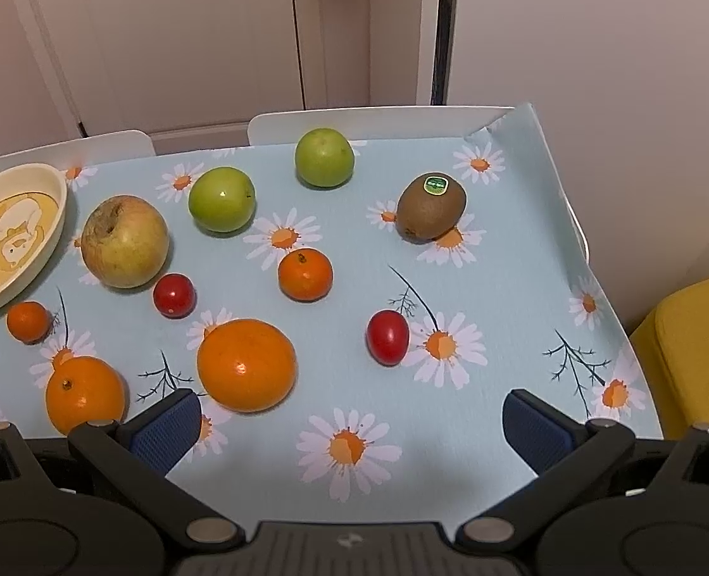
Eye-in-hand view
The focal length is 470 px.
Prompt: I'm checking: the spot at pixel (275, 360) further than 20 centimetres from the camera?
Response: Yes.

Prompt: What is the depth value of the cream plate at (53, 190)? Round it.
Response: 41 centimetres.

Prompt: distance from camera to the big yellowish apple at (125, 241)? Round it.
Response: 32 centimetres.

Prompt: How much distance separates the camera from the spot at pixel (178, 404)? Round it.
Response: 12 centimetres.

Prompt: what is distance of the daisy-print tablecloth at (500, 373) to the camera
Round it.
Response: 31 centimetres.

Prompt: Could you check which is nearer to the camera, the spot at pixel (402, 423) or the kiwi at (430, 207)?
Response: The spot at pixel (402, 423).

